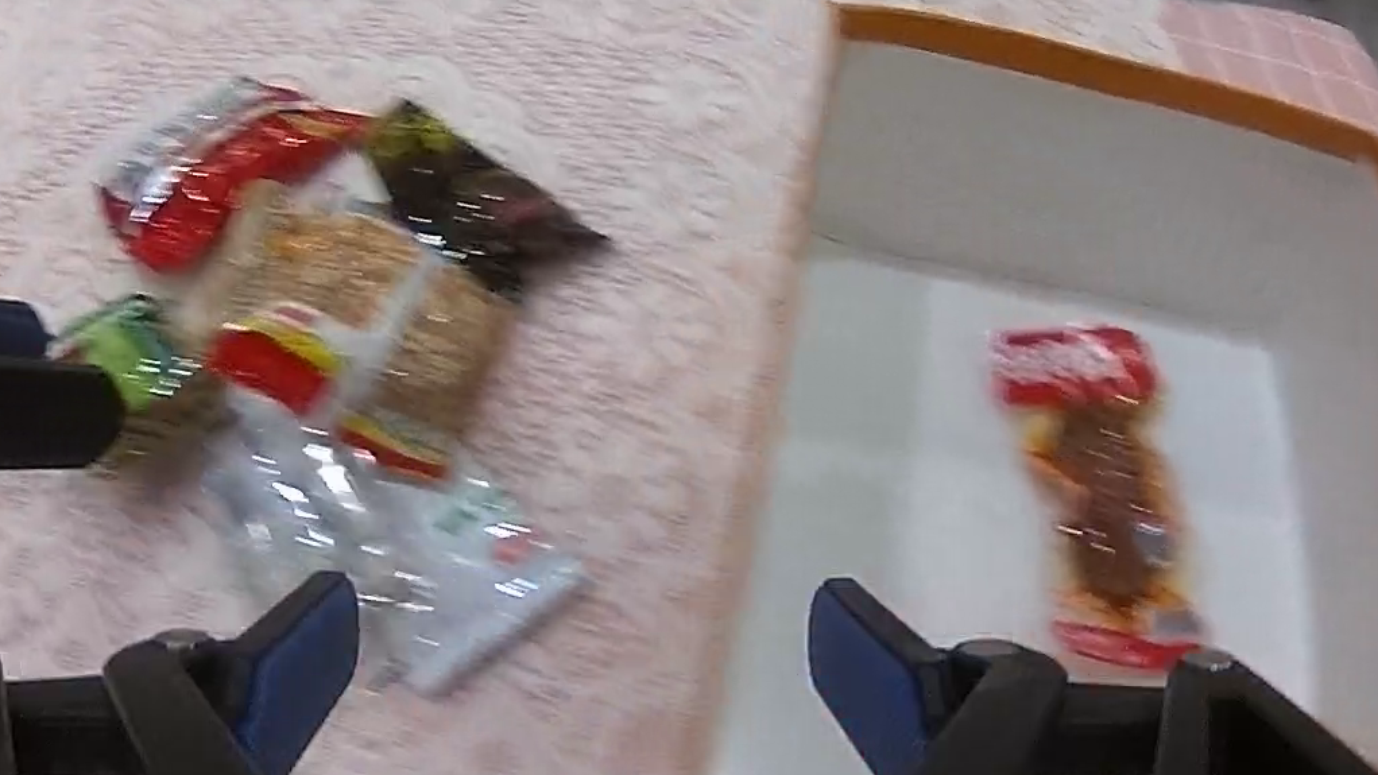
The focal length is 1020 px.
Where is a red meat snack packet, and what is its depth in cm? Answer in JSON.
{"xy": [1103, 479], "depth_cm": 32.1}
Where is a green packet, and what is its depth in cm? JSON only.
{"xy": [132, 351], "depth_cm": 33.1}
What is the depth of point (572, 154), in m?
0.448
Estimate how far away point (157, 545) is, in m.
0.335
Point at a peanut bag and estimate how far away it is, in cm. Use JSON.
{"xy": [368, 330], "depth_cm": 31.2}
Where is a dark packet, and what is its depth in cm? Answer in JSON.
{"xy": [476, 209], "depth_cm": 38.8}
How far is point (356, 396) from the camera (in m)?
0.309
